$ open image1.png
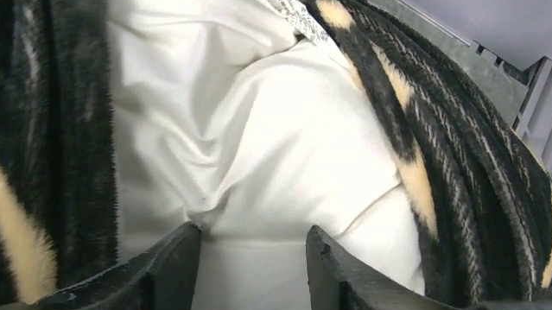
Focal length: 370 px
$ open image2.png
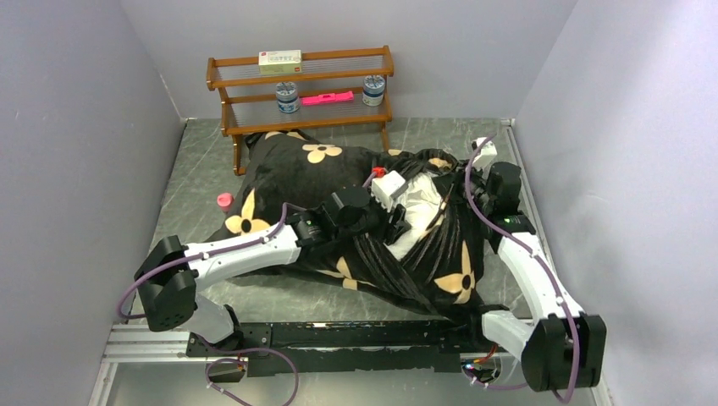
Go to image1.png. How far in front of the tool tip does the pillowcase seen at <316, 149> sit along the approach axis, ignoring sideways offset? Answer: ~2.4cm
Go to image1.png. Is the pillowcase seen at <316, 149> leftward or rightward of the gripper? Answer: right
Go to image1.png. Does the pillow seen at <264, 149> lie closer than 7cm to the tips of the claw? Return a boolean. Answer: true
